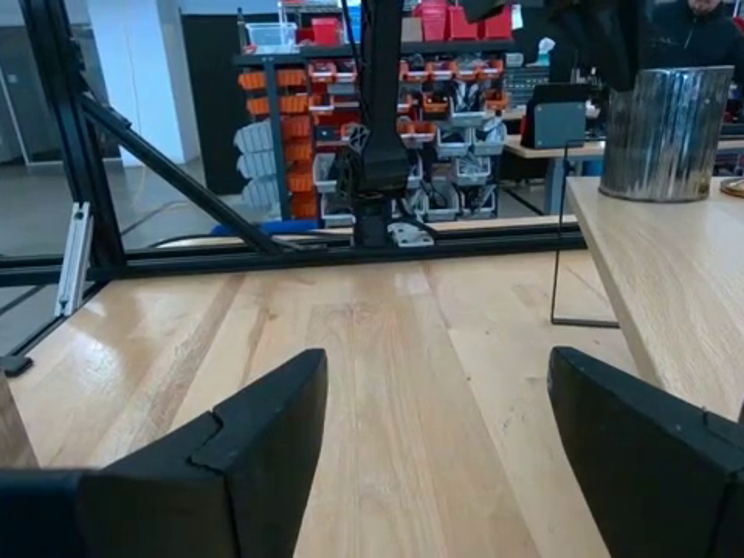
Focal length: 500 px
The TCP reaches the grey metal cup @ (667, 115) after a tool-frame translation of 17.8 cm to the right, 4.2 cm up and 25.8 cm forward.
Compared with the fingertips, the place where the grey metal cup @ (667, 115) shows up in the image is higher.
